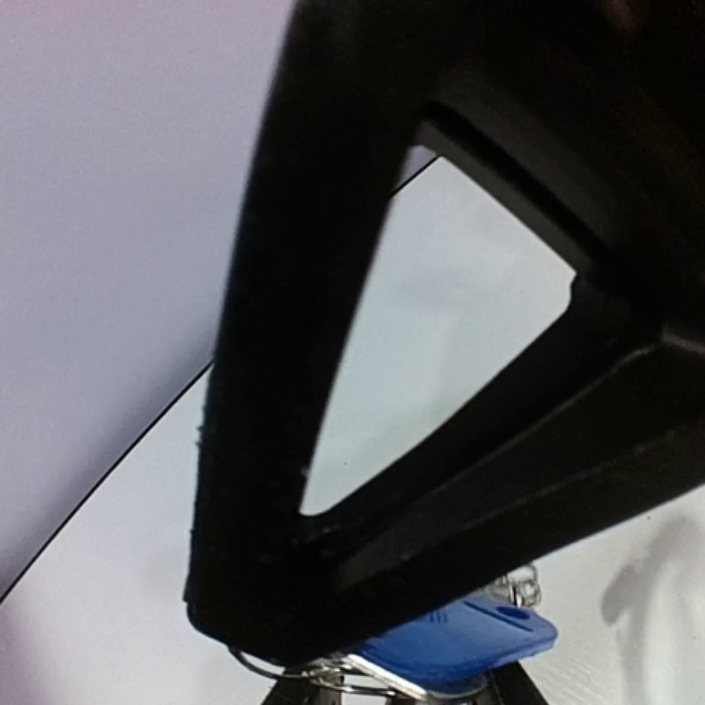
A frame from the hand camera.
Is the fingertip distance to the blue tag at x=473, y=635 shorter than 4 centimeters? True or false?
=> True
